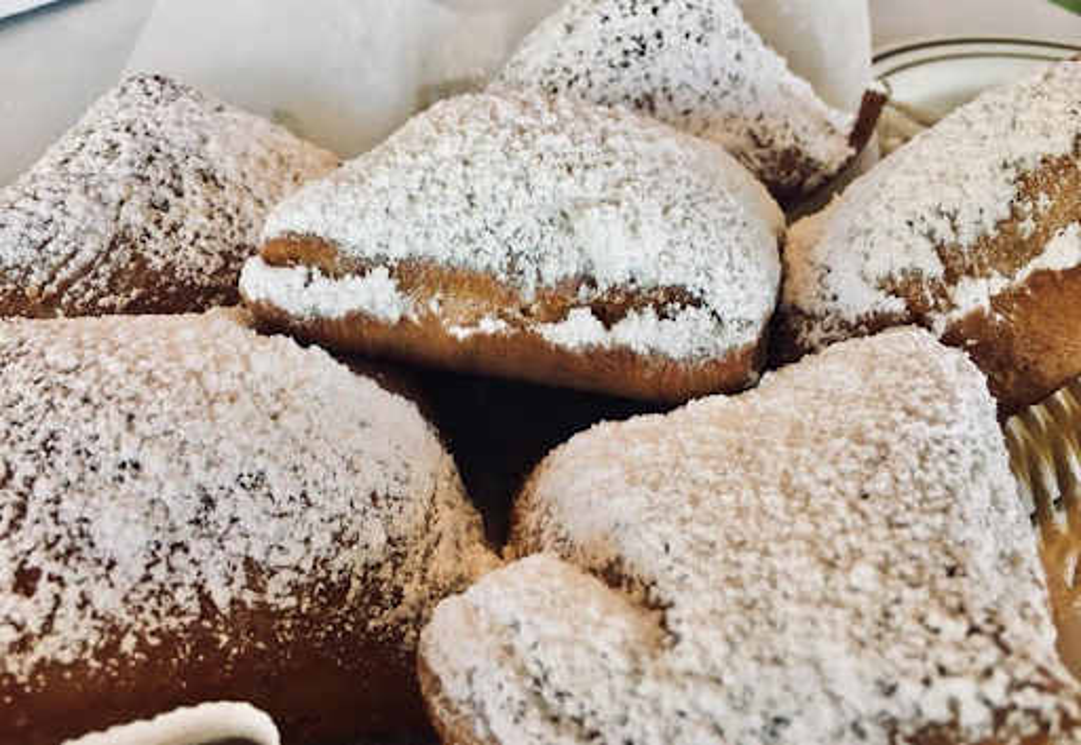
Estimate the physical length of the beignet at x=533, y=252 from the picture. (in mm) Leave out the unit.
Answer: 85
Checking: how far is the beignet at x=533, y=252 from my camera right now in mm? Leave out the unit.
Answer: 264
